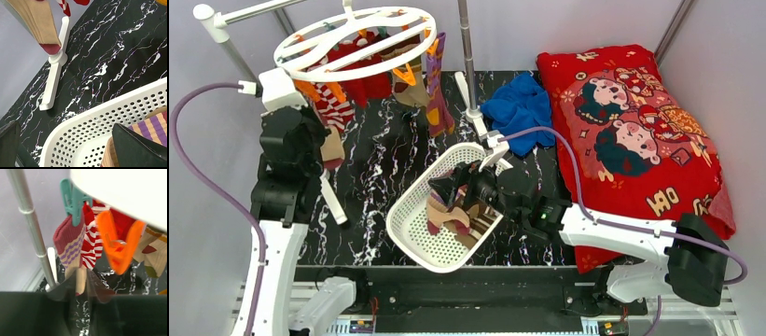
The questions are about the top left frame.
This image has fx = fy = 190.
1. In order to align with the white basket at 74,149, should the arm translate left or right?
right
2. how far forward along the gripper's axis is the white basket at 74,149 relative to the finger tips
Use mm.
97
